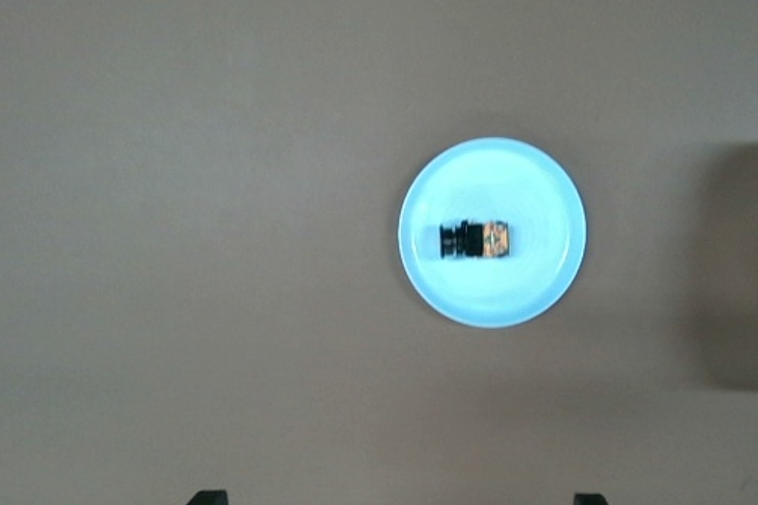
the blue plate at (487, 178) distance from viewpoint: 58.4 centimeters
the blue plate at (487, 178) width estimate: 18.7 centimeters
